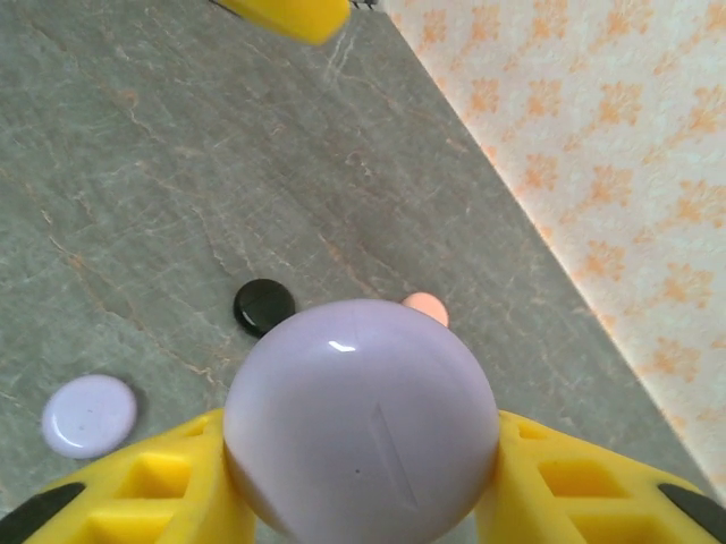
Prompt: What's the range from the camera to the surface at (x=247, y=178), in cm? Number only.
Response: 42.5

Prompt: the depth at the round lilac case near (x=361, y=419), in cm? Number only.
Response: 6.9

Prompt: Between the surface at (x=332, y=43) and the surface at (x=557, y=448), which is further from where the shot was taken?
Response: surface at (x=332, y=43)

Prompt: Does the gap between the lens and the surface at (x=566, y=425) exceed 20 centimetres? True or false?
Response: True

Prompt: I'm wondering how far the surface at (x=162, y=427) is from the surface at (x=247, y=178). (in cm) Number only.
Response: 23.5

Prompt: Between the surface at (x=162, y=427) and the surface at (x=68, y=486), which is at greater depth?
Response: surface at (x=162, y=427)

